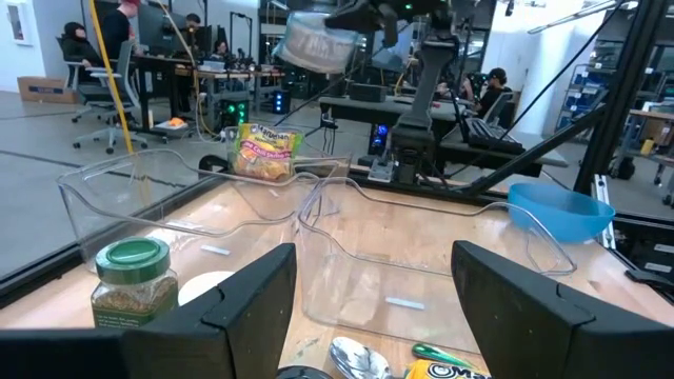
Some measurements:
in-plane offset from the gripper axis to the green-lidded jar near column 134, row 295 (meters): left 0.15, down 0.09
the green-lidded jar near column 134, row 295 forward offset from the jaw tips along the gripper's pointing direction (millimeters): 95
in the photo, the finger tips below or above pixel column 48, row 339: above
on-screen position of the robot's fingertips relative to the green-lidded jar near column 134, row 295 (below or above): above
